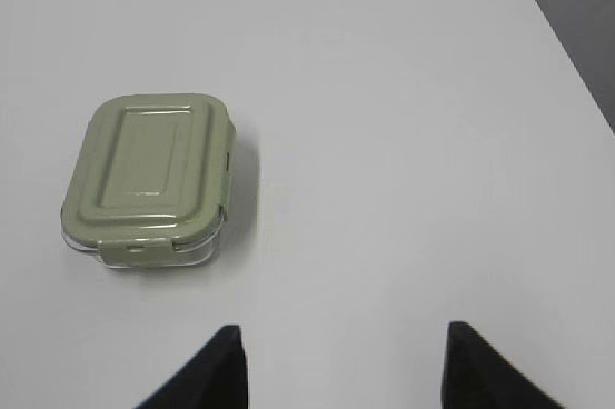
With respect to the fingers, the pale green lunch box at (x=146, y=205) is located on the left.
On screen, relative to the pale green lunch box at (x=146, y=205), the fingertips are lower.
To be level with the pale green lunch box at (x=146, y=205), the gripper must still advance 23 cm.
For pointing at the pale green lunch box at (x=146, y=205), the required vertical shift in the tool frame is down.
